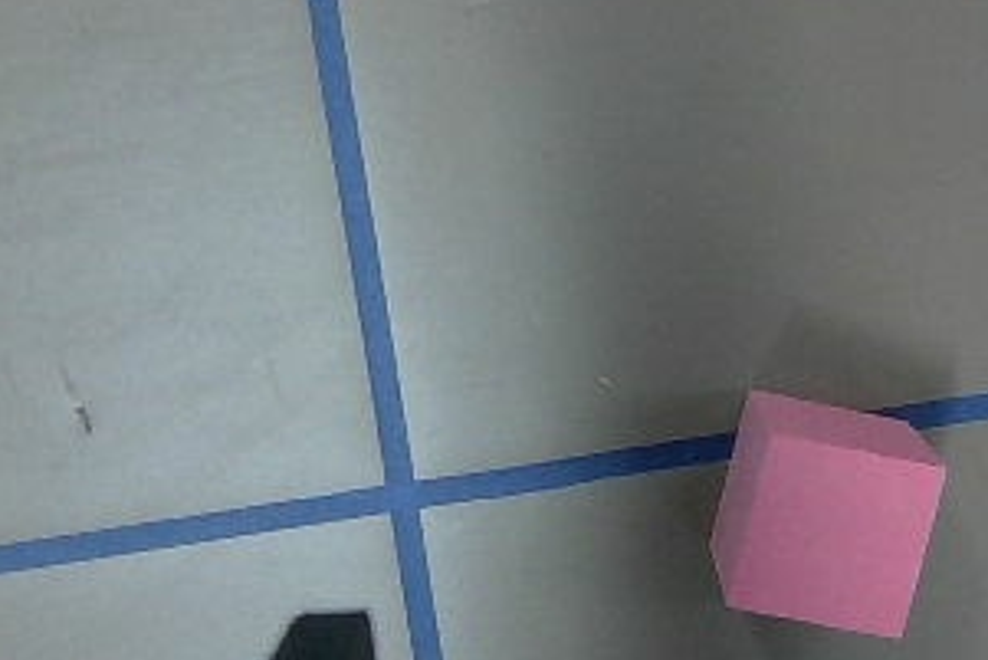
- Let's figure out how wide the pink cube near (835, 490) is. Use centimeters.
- 6.8 centimeters
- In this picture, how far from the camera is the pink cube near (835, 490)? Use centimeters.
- 48.5 centimeters
